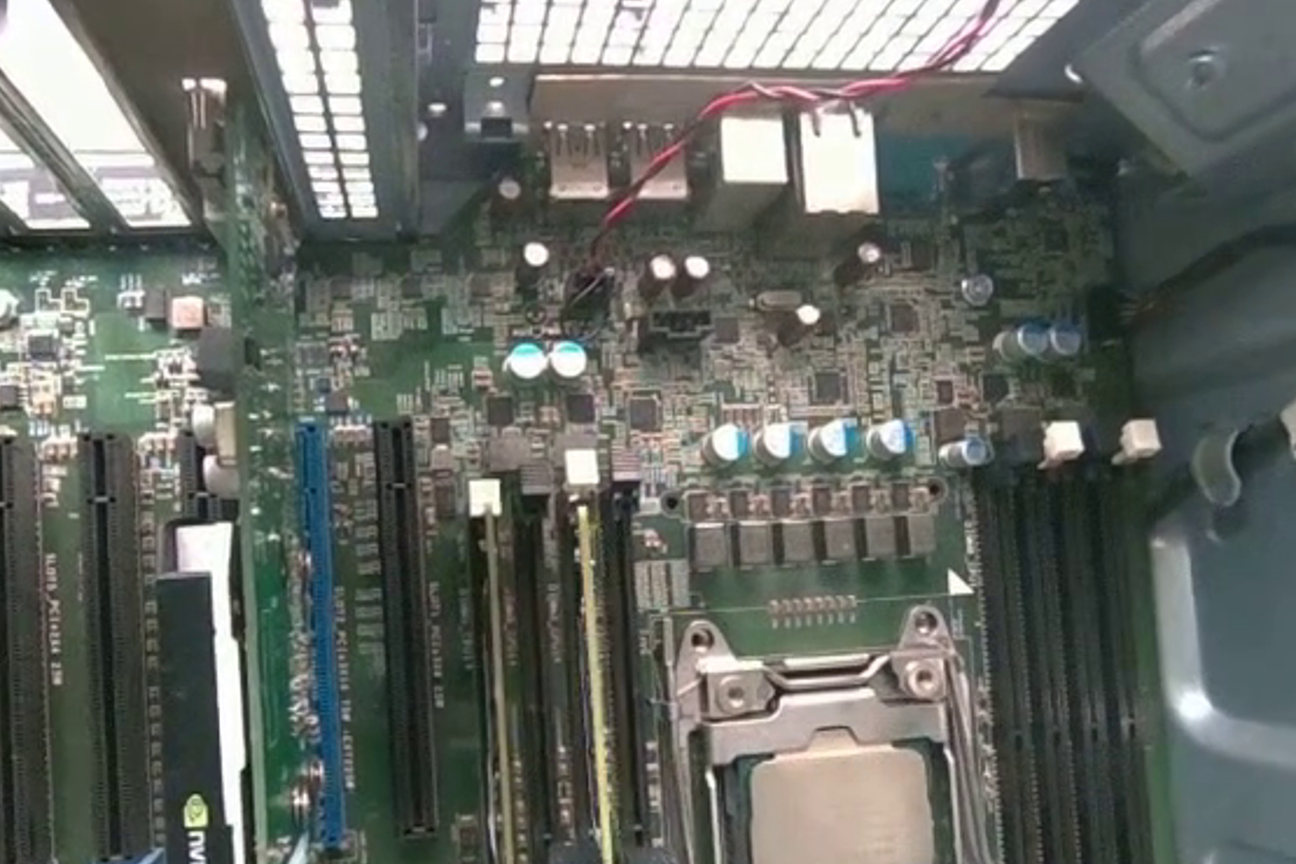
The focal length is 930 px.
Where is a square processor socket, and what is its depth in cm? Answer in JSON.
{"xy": [830, 802], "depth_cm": 21.1}
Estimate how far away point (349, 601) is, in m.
0.20
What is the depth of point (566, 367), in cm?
20.7
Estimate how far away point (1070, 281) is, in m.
0.23
